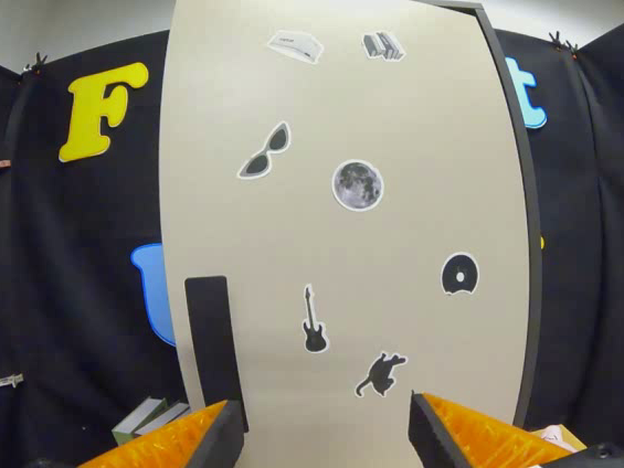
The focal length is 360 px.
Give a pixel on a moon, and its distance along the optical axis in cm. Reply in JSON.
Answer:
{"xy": [358, 185], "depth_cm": 31.1}

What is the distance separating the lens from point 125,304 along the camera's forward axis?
2.649 feet

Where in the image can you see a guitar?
[312,327]

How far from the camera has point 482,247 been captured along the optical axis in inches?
12.97

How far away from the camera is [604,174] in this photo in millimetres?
867

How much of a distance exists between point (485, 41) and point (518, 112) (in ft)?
0.370

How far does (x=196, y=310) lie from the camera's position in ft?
0.924

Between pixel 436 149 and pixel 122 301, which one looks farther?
pixel 122 301

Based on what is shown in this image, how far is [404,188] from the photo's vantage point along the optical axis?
318 mm

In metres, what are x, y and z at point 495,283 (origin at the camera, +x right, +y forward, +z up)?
(0.186, 0.331, -0.055)

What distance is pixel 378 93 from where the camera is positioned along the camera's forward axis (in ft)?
1.040

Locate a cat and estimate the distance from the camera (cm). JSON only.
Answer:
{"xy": [381, 373], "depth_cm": 30.7}

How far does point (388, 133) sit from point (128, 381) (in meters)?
0.915

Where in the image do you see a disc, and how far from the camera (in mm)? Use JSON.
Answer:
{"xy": [459, 274], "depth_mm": 324}

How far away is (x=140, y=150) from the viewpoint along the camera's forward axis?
800 millimetres

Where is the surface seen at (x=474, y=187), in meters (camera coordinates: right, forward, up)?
(0.159, 0.330, 0.055)

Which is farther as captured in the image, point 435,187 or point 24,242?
point 24,242

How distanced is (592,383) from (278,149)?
135.6cm

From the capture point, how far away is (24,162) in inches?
30.23

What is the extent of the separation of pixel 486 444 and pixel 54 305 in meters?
1.029
